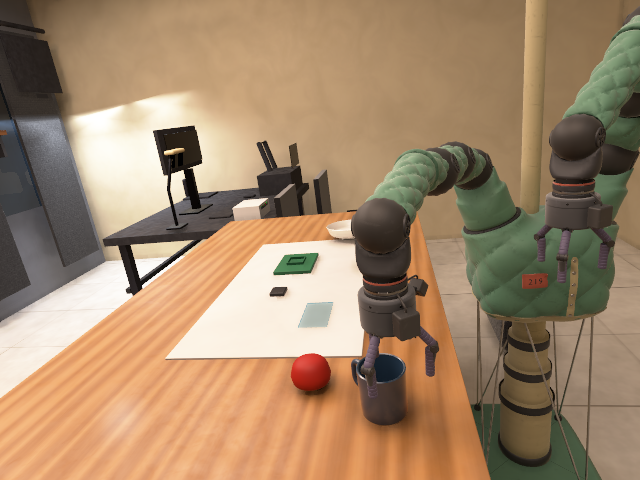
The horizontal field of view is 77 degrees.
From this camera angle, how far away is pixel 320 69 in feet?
12.87

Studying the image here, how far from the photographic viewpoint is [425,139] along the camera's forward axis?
3981 mm

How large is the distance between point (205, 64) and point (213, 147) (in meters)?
0.82

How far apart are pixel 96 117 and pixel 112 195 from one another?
87.3 cm

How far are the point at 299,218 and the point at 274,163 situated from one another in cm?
194.7

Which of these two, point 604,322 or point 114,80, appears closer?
point 604,322

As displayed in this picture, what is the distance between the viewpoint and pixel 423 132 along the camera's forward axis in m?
3.96

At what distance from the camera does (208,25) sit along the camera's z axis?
12.970 feet

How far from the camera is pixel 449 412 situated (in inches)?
29.04

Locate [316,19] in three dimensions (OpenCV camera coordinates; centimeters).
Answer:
(-3.3, -206.8, 378.8)

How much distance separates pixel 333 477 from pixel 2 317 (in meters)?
4.21

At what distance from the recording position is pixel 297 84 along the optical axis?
4.00 meters

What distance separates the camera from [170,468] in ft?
2.28

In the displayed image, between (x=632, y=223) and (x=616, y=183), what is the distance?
121.60 inches

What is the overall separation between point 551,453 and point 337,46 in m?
3.60

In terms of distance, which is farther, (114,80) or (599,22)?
(114,80)

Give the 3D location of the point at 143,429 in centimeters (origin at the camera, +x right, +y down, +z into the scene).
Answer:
(-34.7, 37.3, 79.5)

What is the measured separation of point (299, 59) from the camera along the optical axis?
3.92 meters

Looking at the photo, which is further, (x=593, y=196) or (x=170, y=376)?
(x=170, y=376)

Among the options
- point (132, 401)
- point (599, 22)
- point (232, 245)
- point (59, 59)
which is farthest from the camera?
point (59, 59)

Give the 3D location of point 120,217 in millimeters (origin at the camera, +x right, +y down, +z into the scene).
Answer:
(-2369, -267, 4795)

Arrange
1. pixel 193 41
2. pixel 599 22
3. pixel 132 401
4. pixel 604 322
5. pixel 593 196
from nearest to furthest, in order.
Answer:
1. pixel 593 196
2. pixel 132 401
3. pixel 604 322
4. pixel 599 22
5. pixel 193 41

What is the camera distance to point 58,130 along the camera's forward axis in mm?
4171
